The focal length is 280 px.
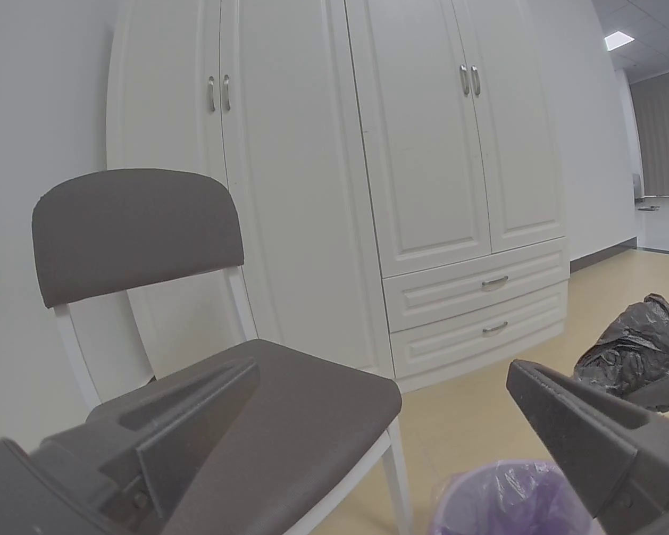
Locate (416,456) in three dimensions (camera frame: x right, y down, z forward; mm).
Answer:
(205, 529, 668)

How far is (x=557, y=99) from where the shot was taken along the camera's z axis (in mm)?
1236

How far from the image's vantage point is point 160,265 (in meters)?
0.459

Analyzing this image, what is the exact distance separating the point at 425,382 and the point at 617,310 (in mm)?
1065

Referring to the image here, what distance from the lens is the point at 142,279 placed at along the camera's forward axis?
1.444ft

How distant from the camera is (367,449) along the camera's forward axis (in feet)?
0.924

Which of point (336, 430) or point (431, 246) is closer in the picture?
point (336, 430)

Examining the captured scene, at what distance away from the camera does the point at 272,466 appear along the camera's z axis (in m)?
0.256

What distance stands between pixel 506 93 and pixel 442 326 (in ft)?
2.826

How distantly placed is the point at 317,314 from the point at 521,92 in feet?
3.489

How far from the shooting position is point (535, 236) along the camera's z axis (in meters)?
0.847

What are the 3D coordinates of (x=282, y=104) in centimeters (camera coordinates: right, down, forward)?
(-16.1, -45.5, 70.2)

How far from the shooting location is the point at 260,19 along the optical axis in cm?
63.3

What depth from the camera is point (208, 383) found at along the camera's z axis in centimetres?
8.0

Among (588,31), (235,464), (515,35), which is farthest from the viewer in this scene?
(588,31)

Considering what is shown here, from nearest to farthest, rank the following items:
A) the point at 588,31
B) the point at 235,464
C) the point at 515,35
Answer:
the point at 235,464 < the point at 515,35 < the point at 588,31

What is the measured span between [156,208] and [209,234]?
11.3 cm

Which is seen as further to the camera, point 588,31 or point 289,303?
point 588,31

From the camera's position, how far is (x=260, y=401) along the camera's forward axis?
0.368m

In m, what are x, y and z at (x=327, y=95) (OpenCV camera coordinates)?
(-0.034, -0.490, 0.704)

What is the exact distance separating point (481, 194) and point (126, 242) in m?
0.939

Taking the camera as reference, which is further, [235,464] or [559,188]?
[559,188]

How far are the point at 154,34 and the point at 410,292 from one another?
46.20 inches
